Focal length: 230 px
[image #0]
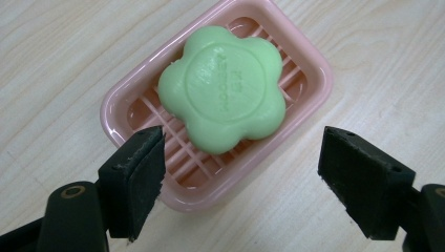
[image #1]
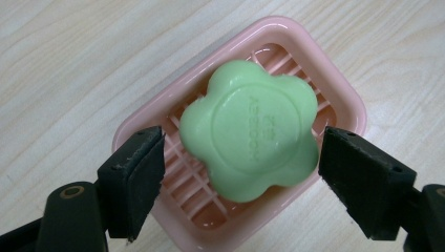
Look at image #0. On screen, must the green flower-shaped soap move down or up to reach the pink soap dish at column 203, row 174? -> down
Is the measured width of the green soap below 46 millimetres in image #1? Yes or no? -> no
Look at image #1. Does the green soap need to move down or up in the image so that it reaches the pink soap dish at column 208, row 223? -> down
